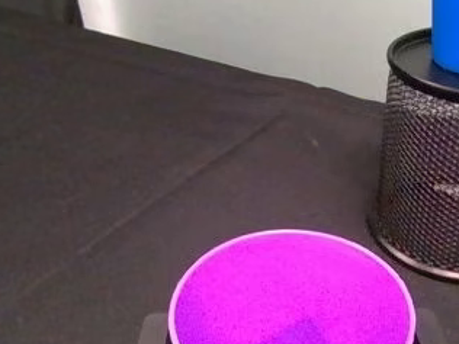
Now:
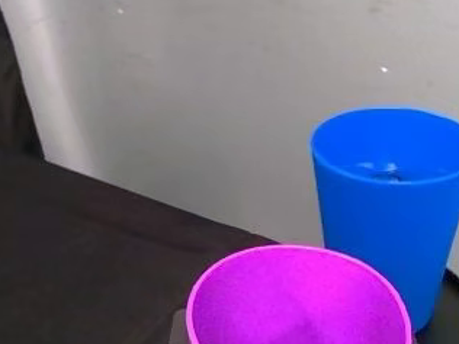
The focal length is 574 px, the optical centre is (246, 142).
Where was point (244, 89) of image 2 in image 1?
out of view
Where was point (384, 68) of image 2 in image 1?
out of view
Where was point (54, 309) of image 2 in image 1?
[131, 132]
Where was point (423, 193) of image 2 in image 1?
out of view
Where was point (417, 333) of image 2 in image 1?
out of view
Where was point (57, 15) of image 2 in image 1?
out of view
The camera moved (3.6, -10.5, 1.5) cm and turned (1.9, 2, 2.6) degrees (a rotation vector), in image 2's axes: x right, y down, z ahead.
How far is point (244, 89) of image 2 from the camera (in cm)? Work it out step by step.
Same point in image 1: out of view, so can't triangulate
Depth ≈ 77.5 cm
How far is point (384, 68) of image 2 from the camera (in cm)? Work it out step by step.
Same point in image 1: out of view, so can't triangulate
Depth ≈ 65.0 cm
